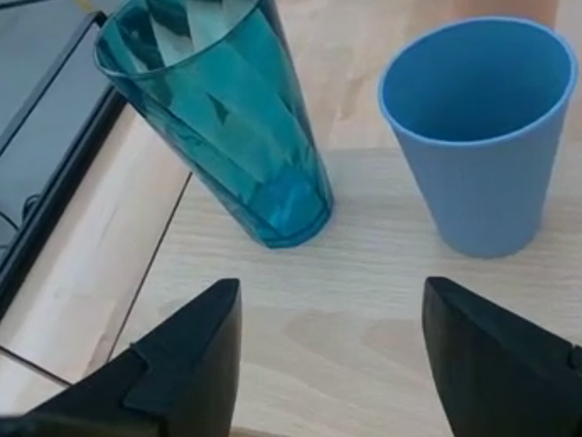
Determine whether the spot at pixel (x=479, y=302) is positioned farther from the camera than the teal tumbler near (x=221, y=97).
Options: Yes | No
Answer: No
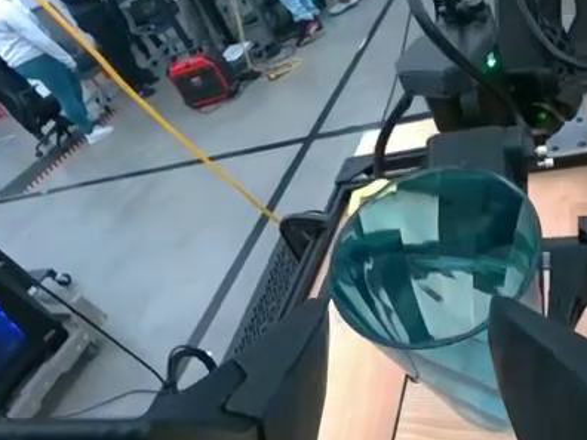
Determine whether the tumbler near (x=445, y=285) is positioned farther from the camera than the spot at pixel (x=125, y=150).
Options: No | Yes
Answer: No
